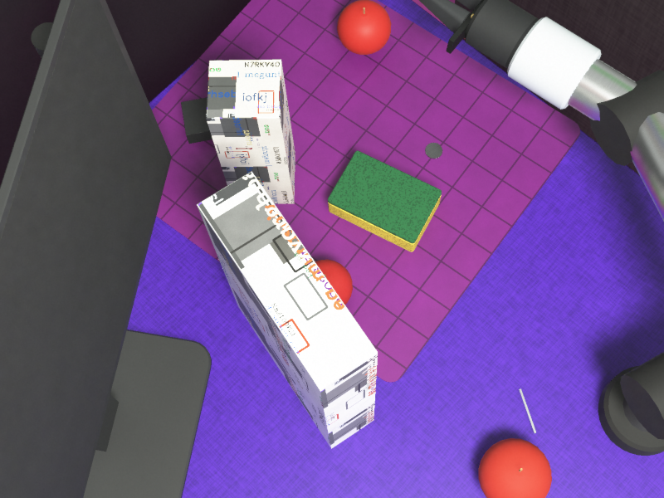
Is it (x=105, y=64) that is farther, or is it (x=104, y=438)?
(x=104, y=438)

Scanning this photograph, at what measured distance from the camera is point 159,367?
3.588 ft

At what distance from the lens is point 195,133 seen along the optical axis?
3.862ft

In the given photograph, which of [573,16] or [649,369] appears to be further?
[573,16]

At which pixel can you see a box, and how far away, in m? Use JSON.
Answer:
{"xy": [293, 309], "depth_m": 0.805}

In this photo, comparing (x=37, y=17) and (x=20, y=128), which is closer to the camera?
(x=20, y=128)

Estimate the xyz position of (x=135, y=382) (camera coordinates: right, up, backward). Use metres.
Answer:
(-0.218, -0.148, -1.088)

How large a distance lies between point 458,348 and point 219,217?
382mm

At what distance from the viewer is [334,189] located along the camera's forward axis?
44.64 inches

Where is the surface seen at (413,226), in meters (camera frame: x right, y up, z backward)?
(0.093, 0.026, -1.115)

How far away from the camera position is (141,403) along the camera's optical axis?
1080 millimetres

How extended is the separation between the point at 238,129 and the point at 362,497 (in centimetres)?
41.0

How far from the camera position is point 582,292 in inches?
44.07

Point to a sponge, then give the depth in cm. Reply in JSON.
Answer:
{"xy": [384, 201], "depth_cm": 112.7}

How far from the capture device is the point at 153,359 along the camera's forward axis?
1097 mm

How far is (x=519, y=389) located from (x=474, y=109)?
35.1 centimetres

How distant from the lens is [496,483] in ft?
3.246

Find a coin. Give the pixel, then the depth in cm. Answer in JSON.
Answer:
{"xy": [433, 150], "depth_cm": 118.3}

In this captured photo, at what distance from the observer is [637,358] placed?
3.580ft

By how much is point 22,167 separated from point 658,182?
57.3 cm
